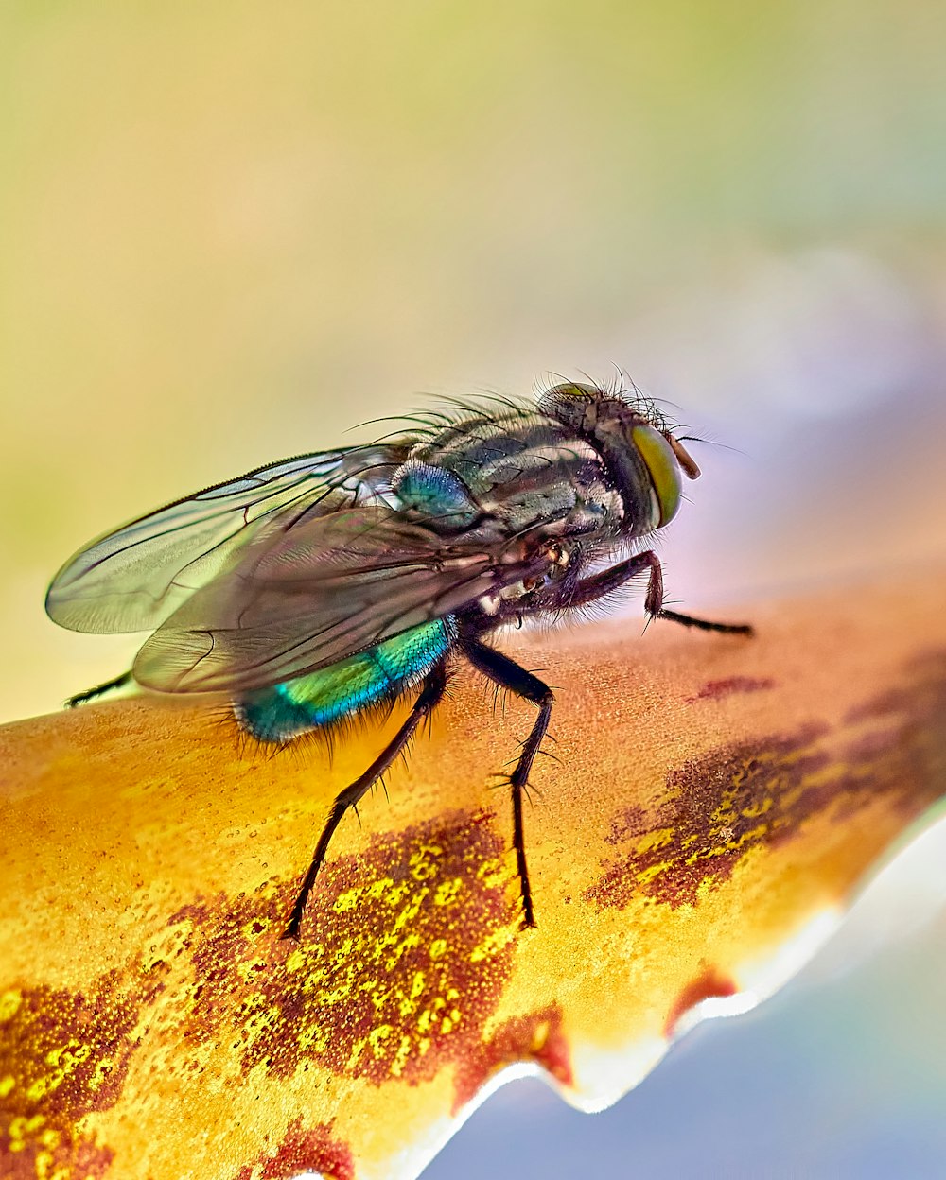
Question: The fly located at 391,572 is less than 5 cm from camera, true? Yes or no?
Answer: yes

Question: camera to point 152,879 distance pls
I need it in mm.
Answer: around 22 mm

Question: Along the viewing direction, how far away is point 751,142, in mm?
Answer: around 39 mm

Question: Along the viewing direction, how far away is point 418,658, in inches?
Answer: around 1.2 in

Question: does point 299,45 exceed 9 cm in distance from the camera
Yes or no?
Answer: no

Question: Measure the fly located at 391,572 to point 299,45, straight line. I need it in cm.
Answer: around 1.3 cm

